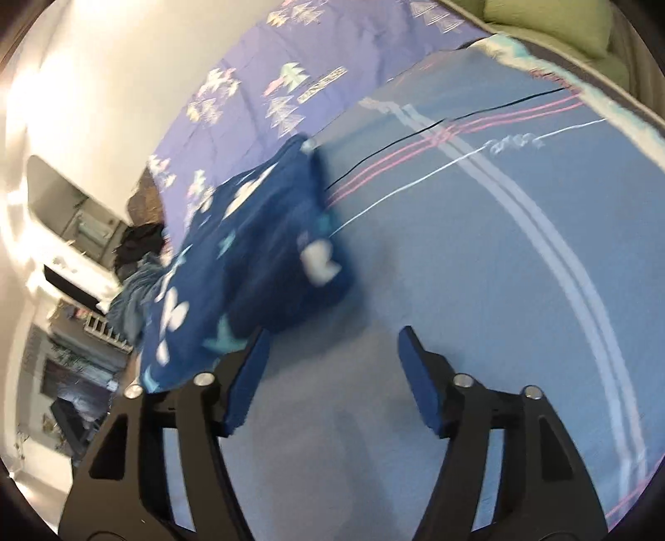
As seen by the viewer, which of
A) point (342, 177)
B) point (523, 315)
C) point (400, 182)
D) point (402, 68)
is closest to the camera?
point (523, 315)

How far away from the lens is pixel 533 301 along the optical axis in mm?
98

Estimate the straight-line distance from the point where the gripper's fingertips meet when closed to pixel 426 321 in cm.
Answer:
5.0

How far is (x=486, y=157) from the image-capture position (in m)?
0.160

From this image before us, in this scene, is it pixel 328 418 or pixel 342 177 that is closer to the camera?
pixel 328 418

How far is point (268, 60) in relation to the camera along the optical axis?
71.9 centimetres

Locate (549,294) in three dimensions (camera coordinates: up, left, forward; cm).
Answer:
(-1.5, -11.0, 9.4)

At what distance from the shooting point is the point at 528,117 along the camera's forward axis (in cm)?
15.3

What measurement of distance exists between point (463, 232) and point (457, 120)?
0.146 m

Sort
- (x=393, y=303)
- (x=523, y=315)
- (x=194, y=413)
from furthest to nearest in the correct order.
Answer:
(x=393, y=303) > (x=523, y=315) > (x=194, y=413)

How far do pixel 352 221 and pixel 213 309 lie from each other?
13.4 centimetres

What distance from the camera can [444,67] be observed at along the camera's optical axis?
31.2cm

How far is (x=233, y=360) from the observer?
0.088m

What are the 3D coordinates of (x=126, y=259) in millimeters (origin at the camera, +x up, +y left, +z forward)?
(26, 1154, 1092)

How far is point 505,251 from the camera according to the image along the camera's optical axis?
0.396ft

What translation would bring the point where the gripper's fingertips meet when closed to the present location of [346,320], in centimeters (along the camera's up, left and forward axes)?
(0.0, -0.8, 3.4)

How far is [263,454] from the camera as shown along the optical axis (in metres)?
0.141

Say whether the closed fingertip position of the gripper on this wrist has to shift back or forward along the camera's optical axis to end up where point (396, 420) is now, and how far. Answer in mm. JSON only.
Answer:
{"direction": "back", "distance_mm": 20}

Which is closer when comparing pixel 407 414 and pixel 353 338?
pixel 407 414

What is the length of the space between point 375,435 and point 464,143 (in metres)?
0.225

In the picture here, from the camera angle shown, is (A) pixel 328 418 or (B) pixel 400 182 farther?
(B) pixel 400 182

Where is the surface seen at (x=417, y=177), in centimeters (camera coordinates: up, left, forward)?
(7.0, -6.9, 19.1)

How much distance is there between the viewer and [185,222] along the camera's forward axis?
967mm

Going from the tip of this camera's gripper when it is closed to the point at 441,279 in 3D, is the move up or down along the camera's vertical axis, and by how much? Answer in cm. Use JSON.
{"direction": "up", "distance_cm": 2.7}

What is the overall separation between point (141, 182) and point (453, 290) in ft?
5.526

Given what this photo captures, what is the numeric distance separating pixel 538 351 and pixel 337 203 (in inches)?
8.04

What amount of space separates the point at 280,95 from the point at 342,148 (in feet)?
1.945
